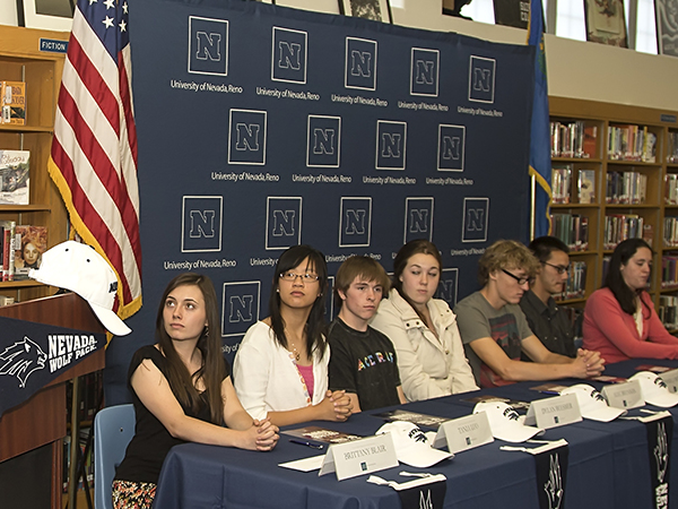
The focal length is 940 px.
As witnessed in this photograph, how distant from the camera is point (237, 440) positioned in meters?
2.46

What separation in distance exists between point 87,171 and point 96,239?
11.3 inches

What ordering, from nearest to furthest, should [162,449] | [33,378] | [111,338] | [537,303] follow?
[33,378]
[162,449]
[111,338]
[537,303]

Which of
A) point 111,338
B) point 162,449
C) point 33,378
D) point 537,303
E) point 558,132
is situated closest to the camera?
point 33,378

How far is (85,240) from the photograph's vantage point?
3757 millimetres

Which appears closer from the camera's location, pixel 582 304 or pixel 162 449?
pixel 162 449

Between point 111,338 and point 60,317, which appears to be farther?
point 111,338

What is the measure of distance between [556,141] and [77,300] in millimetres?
5409

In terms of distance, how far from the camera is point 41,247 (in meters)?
4.14

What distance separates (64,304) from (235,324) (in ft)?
7.55

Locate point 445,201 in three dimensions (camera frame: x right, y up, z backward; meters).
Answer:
(0.60, 0.30, -5.38)

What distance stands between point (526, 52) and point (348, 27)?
1.48 m

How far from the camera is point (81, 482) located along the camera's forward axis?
446 cm

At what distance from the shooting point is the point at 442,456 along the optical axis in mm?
2427

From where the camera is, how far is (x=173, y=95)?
13.5 ft

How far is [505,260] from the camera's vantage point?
167 inches

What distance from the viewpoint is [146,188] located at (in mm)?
4038

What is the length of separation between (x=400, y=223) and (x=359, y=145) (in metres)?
0.51

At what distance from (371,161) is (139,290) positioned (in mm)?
1583

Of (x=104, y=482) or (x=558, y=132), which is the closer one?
(x=104, y=482)

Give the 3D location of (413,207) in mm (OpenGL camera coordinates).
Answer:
(402, 257, -5194)

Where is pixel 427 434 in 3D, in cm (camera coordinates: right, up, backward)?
(24, -49, -258)

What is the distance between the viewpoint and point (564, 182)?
23.5 feet
